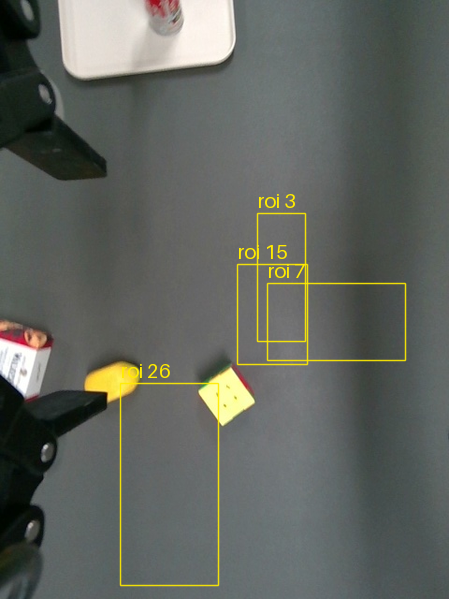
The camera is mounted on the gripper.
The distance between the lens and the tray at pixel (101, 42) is 21 inches.
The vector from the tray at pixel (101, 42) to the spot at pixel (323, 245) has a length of 18 inches.
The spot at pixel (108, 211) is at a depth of 21 inches.
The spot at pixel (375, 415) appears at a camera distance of 21 inches.
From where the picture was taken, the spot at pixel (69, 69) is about 21 inches away.
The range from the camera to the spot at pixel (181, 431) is 21 inches.
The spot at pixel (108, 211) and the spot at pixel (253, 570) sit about 23 inches from each other.
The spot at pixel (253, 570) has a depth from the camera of 21 inches.
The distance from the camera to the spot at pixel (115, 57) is 21 inches.
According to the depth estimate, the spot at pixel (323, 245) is 21 inches from the camera.
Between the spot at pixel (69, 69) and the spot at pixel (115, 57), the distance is 3 inches.
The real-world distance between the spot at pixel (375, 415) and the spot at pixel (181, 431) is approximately 11 inches.
